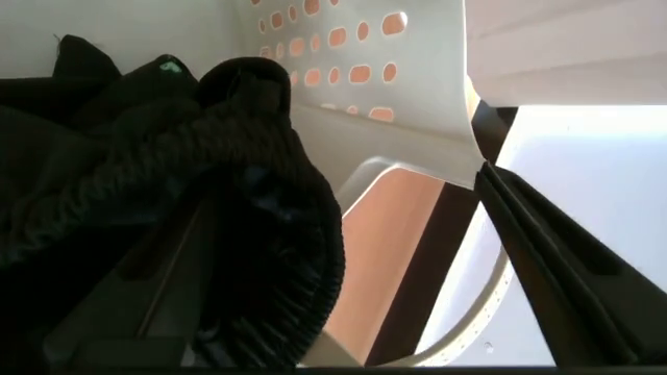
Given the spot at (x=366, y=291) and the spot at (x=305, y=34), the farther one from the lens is the spot at (x=366, y=291).
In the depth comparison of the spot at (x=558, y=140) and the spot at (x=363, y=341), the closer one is the spot at (x=558, y=140).
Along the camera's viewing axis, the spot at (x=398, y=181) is 76 cm out.
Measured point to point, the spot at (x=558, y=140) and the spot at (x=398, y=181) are 31 cm apart.
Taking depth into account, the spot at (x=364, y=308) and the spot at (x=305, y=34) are 58 cm apart.
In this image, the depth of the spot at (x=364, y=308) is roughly 75 cm.
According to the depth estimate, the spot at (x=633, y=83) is 53 cm from the camera.
